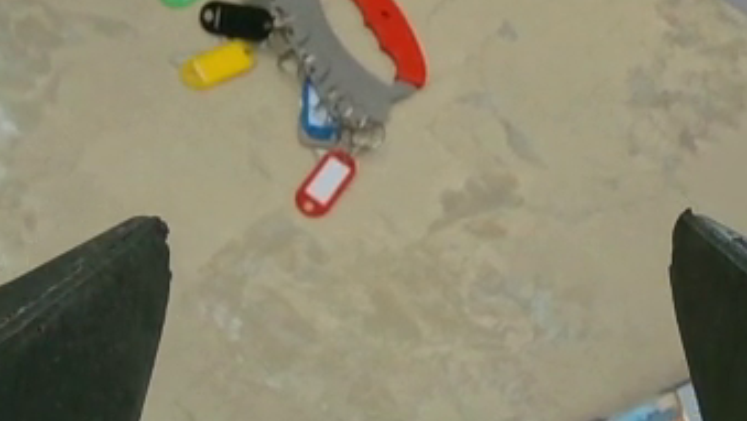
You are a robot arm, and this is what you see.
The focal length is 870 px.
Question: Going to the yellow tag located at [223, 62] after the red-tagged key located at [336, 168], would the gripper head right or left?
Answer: Left.

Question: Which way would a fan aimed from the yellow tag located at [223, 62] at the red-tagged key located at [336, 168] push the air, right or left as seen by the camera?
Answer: Right.

